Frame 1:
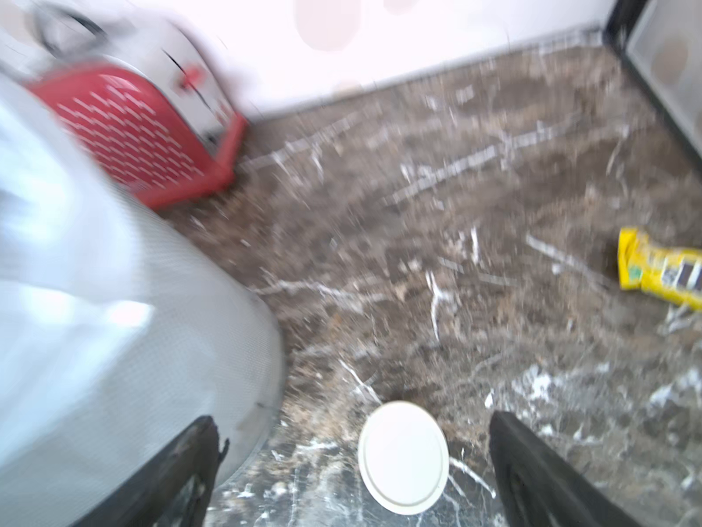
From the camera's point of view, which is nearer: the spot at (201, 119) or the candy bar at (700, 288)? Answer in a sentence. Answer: That would be the candy bar at (700, 288).
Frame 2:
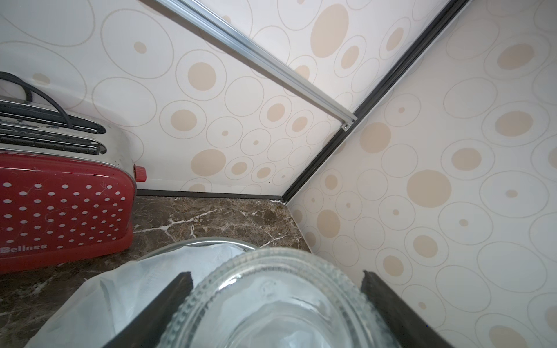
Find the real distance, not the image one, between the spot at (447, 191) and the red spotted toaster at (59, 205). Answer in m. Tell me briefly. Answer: Around 0.834 m, point to point.
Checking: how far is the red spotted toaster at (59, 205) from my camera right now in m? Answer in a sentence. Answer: That's 0.279 m.
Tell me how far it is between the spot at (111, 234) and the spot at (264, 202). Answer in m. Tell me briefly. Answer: ~0.498 m
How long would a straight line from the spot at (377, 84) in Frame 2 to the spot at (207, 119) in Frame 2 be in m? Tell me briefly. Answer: 0.586 m or so.
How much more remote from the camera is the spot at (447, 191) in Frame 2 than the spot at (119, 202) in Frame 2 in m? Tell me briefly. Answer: Close to 0.214 m.
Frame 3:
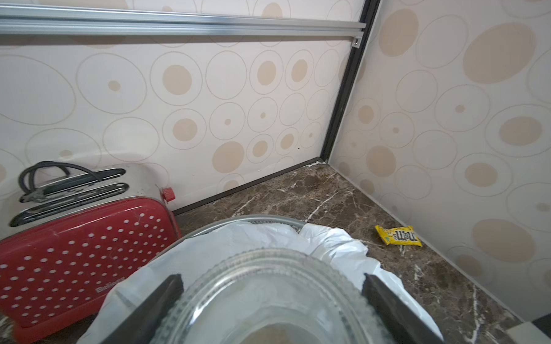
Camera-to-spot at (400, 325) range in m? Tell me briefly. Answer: 0.065 m, roughly.
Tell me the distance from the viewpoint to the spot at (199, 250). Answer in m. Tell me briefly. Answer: Estimated at 0.207 m.
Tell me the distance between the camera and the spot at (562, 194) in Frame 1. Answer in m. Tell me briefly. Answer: Approximately 0.336 m.
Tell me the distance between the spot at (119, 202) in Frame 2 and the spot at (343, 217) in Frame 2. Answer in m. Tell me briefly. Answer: ~0.677 m
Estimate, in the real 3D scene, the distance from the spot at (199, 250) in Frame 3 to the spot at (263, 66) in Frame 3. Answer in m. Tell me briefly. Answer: Roughly 0.462 m.
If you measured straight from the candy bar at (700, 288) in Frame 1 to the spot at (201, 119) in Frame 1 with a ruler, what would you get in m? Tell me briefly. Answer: Looks like 0.599 m.
